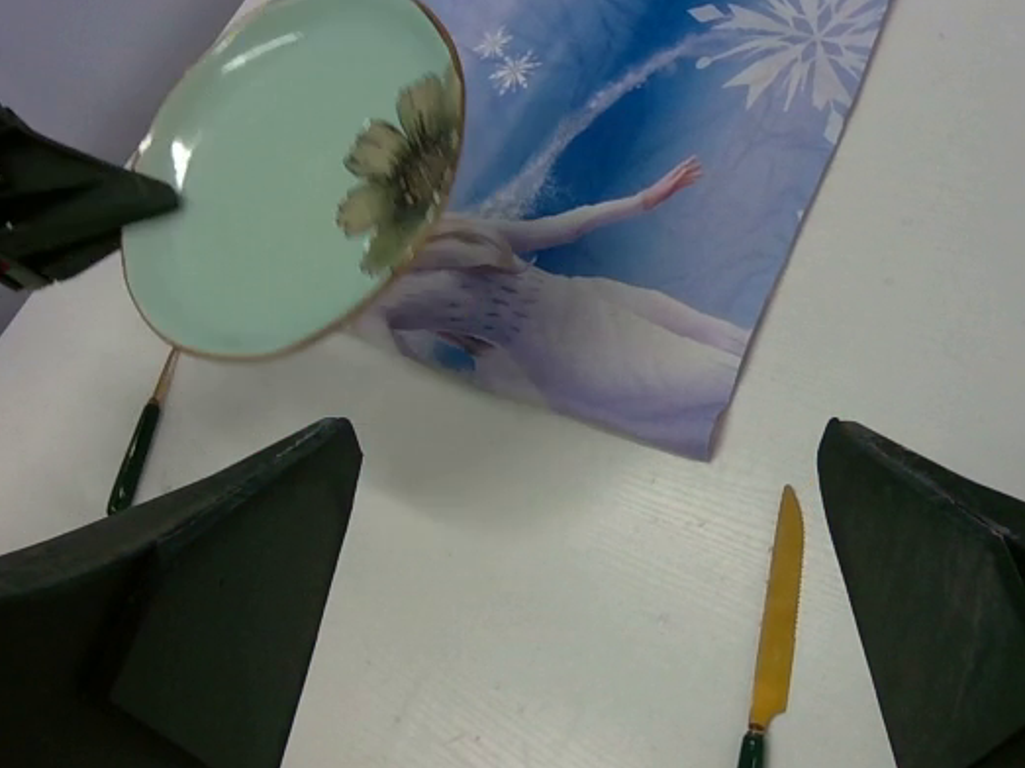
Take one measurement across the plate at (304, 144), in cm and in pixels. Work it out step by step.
Physical span: about 20.1 cm
Opposite edges: (156, 329), (430, 13)
Apparent span = sqrt((430 - 156)^2 + (329 - 13)^2) = 418 px
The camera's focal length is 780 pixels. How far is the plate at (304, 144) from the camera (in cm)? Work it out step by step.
Distance = focal length * physical span / apparent span = 780 * 20.1 / 418 = 37.5 cm
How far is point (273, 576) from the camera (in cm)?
11.2
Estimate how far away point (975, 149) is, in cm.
43.8
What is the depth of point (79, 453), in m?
0.576
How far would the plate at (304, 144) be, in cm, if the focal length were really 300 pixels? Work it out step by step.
Distance = focal length * physical span / apparent span = 300 * 20.1 / 418 = 14.4 cm
